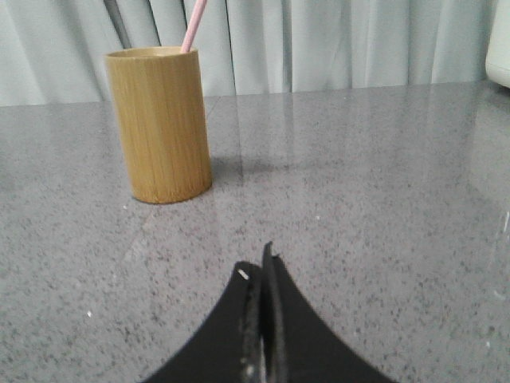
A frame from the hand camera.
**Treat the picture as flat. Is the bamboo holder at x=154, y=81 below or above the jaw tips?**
In the picture, the bamboo holder at x=154, y=81 is above the jaw tips.

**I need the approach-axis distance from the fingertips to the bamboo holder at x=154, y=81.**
Something like 22.9 cm.

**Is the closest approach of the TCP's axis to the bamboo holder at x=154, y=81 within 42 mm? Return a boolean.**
false

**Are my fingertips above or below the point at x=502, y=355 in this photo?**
In the photo, the fingertips are above the point at x=502, y=355.

